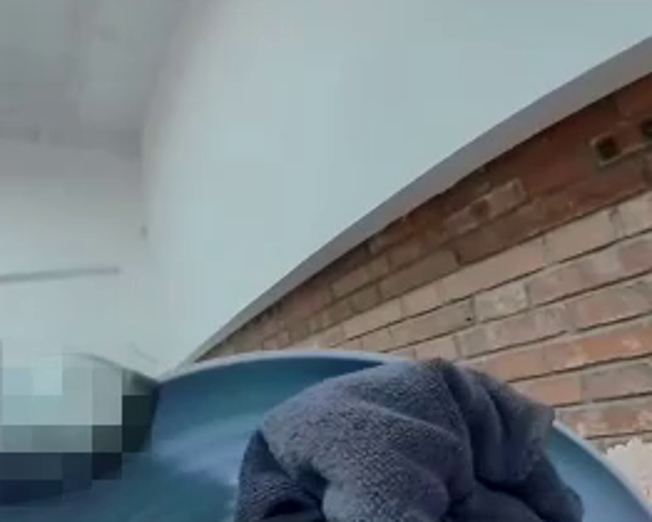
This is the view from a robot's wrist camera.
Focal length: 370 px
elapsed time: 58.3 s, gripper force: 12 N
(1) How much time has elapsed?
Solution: 58.3 s
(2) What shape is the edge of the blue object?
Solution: Its edge is curved and rounded.
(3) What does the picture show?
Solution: A crumpled dark grey cloth lies on a blue rounded object in front of a brick and white wall, with a pixelated patch at the lower left.
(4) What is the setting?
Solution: It is a room with pale walls and an exposed brick section under a curved edge.
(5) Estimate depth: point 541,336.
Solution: Close to 607 millimetres.
